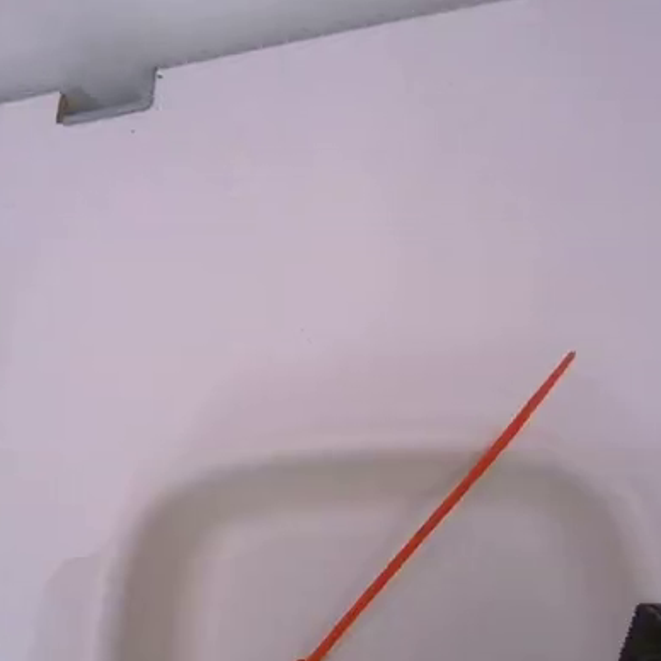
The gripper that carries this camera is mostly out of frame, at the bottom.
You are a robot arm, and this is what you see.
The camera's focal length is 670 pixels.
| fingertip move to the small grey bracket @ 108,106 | Left 12.8 centimetres, up 5.7 centimetres, forward 38.9 centimetres |
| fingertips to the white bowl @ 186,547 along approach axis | 14.9 centimetres |
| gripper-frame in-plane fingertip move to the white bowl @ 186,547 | Left 5.1 centimetres, down 10.0 centimetres |
